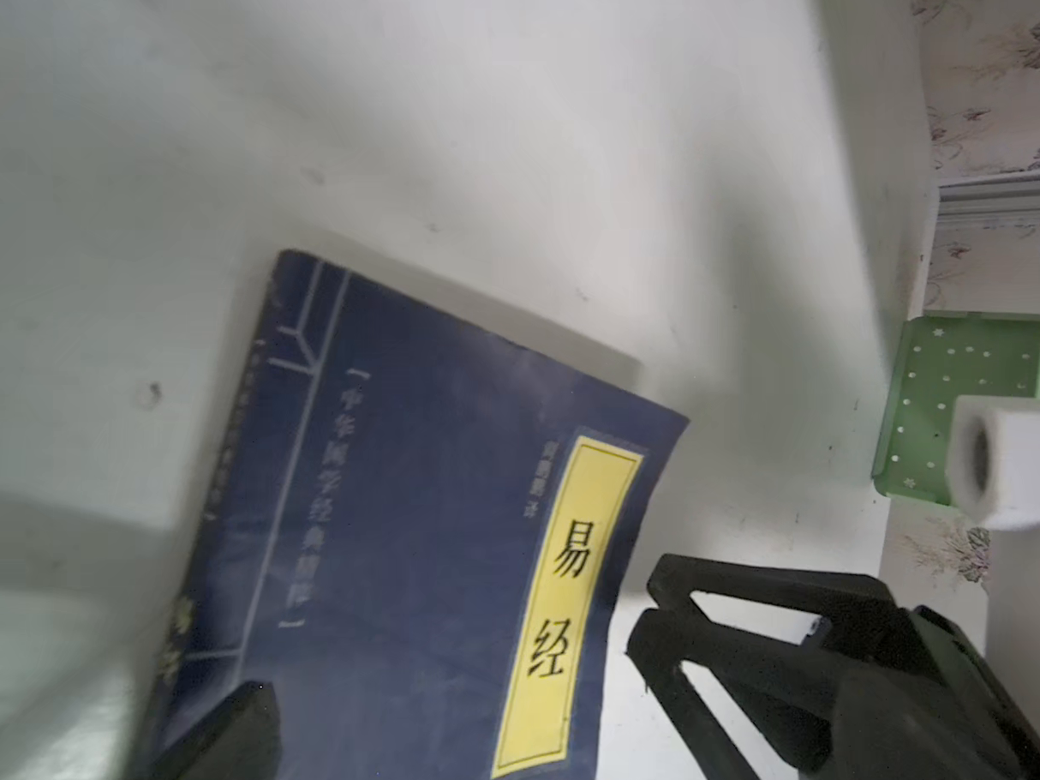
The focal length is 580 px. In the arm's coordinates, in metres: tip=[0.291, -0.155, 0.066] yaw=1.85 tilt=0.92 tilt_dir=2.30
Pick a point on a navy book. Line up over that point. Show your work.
Navy book: at (409, 551)
Where the gripper would land: (376, 609)
Gap right in the picture ≈ 0.008 m
Gap up in the picture ≈ 0.010 m
Picture right, in the arm's axes = (cos(yaw), sin(yaw)) = (cos(1.85), sin(1.85)) = (-0.276, 0.961)
Picture up, in the arm's axes = (-sin(yaw), cos(yaw)) = (-0.961, -0.276)
Move = gap right * picture right + gap up * picture up = 0.008 * (-0.276, 0.961) + 0.010 * (-0.961, -0.276) = (-0.012, 0.005) m
Goal = tip + move = (0.291, -0.155) + (-0.012, 0.005) = (0.279, -0.150) m
Distance to move = sqrt((-0.012)^2 + 0.005^2) = 0.013 m
Lined up already (within 0.02 m)? 0.013 < 0.02, so yes
